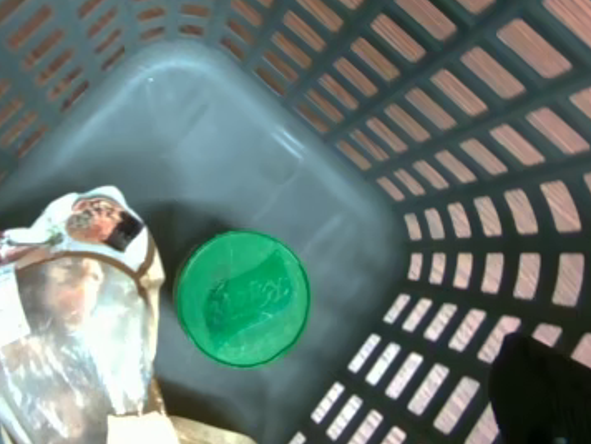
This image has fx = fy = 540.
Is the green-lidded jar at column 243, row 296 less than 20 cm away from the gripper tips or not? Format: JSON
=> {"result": true}
